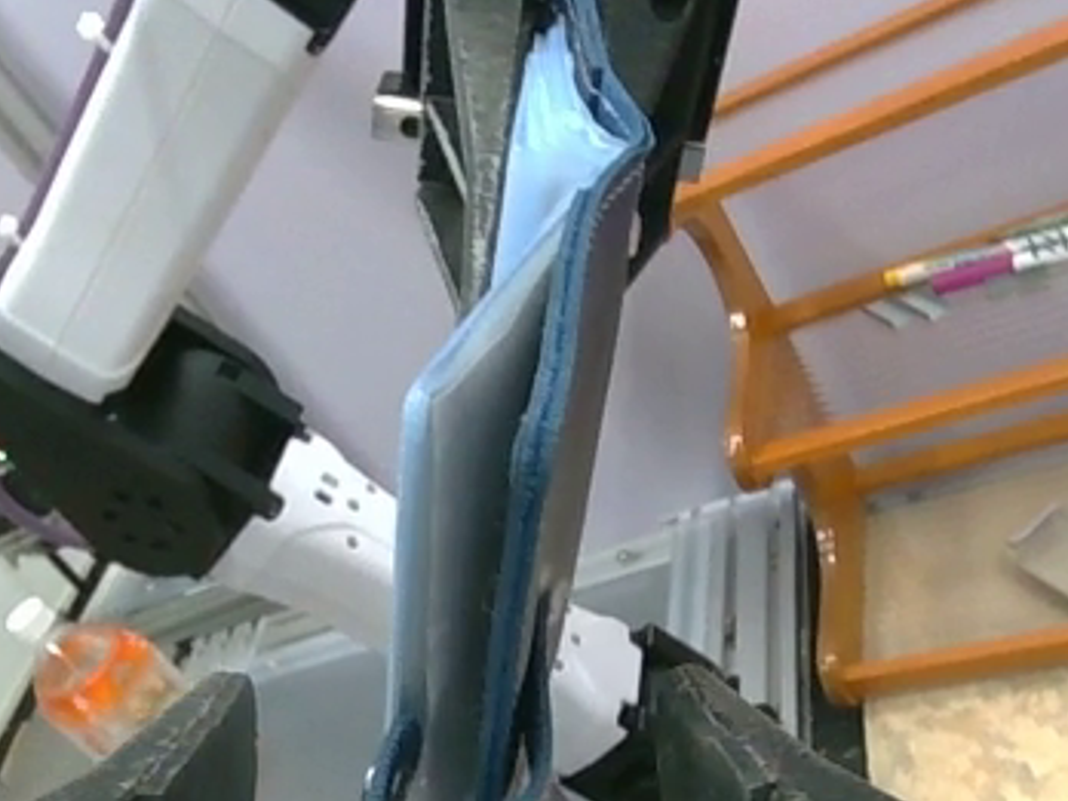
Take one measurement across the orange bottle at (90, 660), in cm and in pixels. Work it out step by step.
True size ≈ 8.7 cm
Edges: (39, 712), (122, 629)
Size in pixels = √((122 − 39)² + (712 − 629)²) = 117 px
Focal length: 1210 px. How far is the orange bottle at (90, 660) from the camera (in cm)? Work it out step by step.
Depth = focal length × true size ÷ size in pixels = 1210 × 8.7 ÷ 117 = 90.0 cm
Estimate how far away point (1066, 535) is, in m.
0.663
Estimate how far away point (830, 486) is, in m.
0.737
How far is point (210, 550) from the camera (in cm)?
46.6
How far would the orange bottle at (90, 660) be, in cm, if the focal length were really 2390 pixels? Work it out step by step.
Depth = focal length × true size ÷ size in pixels = 2390 × 8.7 ÷ 117 = 177.7 cm
